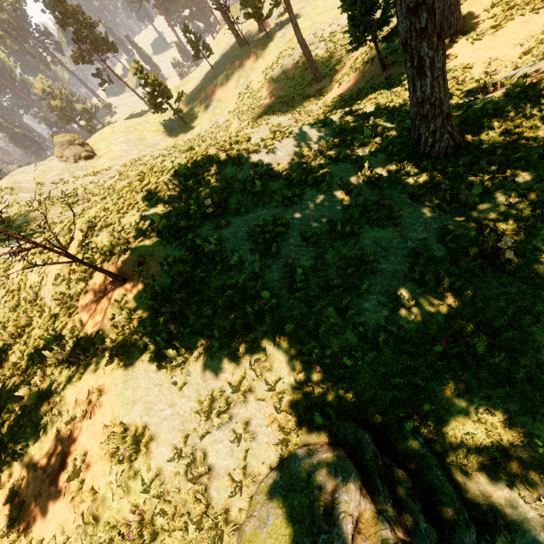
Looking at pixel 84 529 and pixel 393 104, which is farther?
pixel 393 104

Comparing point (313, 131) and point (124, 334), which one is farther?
point (313, 131)

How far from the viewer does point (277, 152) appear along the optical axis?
10789 mm

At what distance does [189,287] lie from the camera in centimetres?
752

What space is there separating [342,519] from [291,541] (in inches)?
30.4

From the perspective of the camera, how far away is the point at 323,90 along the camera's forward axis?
83.4ft

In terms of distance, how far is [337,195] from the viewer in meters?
8.48

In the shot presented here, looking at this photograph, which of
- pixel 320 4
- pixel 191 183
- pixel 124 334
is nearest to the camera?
pixel 124 334

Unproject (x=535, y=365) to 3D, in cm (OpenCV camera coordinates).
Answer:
(468, 165, 483)

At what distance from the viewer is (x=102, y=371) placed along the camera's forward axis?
7070mm

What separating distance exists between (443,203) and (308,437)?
265 inches

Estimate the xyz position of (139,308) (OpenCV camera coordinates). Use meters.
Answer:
(-3.78, 1.06, 7.79)

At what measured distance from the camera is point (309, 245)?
290 inches

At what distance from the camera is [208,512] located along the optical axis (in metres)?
4.77

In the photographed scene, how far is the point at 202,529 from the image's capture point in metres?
4.63

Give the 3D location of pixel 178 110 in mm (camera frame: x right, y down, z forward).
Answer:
(-12388, -21245, 35875)

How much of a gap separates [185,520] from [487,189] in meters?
10.0

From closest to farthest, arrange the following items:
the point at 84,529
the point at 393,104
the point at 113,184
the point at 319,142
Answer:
the point at 84,529 < the point at 319,142 < the point at 393,104 < the point at 113,184

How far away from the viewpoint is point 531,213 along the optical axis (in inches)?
257

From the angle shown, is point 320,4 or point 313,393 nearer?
point 313,393

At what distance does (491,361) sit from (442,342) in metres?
0.78

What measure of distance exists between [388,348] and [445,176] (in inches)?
222

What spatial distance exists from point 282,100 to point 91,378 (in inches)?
1205
